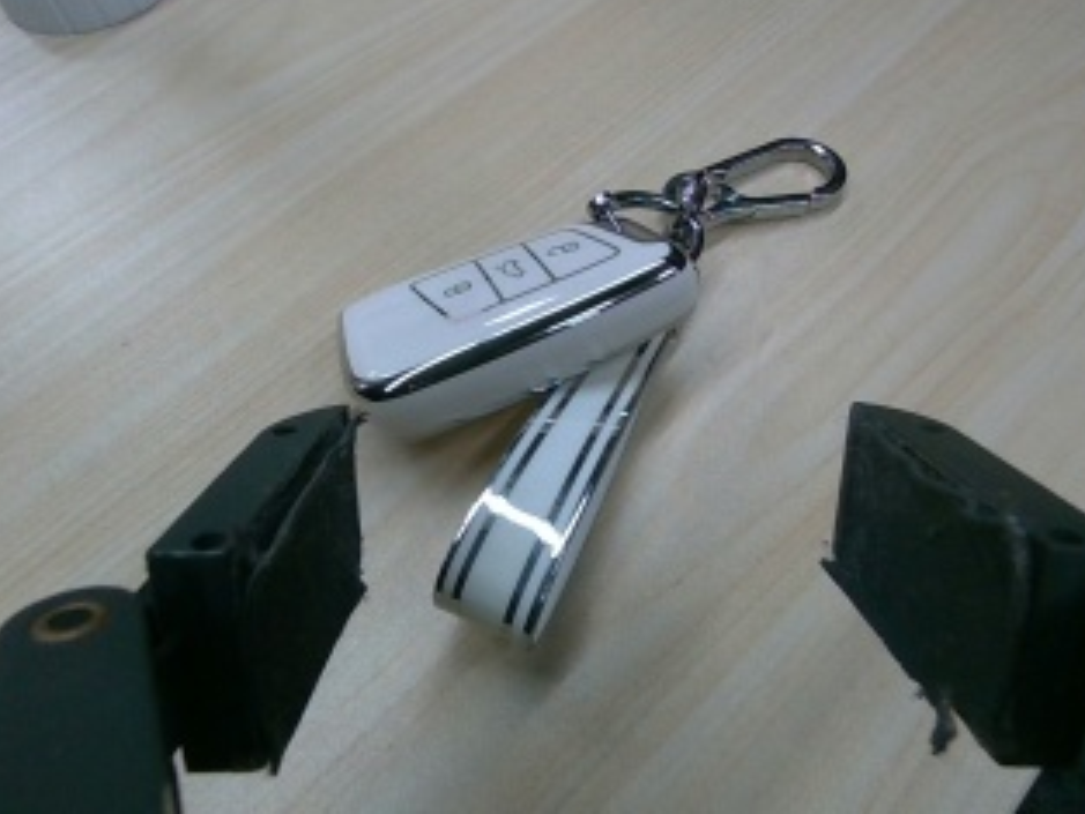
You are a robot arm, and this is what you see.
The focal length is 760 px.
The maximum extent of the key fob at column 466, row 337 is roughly 6.4 centimeters.
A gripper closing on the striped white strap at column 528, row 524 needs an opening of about 1.7 centimeters.
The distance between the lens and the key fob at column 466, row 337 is 13.0 centimeters.
